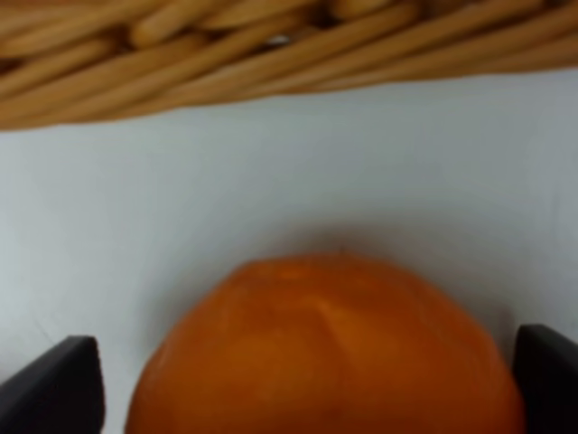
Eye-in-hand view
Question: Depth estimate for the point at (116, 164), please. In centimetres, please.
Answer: About 14.4 centimetres.

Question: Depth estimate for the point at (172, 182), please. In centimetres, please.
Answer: About 14.3 centimetres.

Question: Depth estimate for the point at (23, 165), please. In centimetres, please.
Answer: About 14.6 centimetres.

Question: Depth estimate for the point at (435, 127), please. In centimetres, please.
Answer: About 13.7 centimetres.

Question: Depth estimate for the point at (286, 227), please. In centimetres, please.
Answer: About 14.1 centimetres.

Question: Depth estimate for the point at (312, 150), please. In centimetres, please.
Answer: About 13.9 centimetres.

